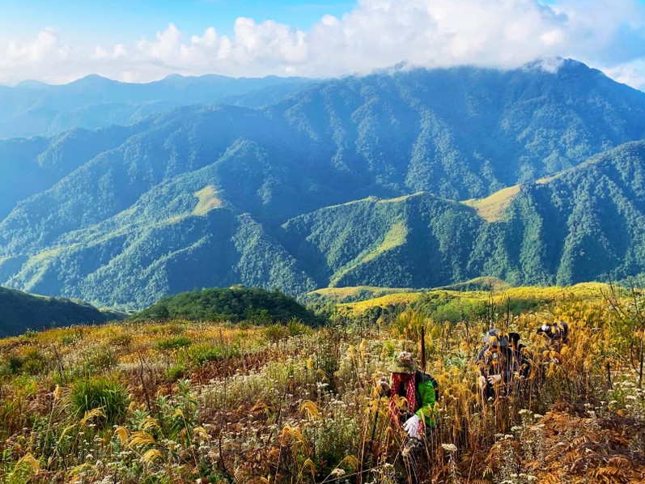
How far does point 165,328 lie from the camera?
57.8 feet

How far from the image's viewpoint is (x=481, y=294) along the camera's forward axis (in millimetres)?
76247

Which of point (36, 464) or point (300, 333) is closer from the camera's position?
point (36, 464)

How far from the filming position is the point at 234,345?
37.9 feet

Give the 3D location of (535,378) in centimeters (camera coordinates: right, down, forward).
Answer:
(218, 141, 515)

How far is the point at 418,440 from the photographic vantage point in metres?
4.03

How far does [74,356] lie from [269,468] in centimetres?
1003

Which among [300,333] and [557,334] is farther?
[300,333]

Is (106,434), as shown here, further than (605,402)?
Yes

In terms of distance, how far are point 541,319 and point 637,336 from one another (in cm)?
244

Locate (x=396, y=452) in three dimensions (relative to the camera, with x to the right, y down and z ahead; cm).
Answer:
(62, 179, 417)

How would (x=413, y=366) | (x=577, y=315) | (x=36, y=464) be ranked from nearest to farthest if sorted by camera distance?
(x=36, y=464), (x=413, y=366), (x=577, y=315)

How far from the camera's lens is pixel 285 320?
3619cm

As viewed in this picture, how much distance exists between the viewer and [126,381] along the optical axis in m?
7.83

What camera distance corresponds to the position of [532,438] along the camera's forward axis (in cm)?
381

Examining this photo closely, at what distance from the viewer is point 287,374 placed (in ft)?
22.9

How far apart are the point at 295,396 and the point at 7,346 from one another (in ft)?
49.9

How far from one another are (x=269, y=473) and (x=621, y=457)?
2.30 meters

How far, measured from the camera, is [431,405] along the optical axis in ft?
14.6

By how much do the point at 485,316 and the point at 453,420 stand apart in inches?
226

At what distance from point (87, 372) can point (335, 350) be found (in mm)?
4868

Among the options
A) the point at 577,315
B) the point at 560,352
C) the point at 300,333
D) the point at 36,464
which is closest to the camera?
the point at 36,464

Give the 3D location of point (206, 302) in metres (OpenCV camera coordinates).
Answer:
(-11.09, 5.83, 45.97)
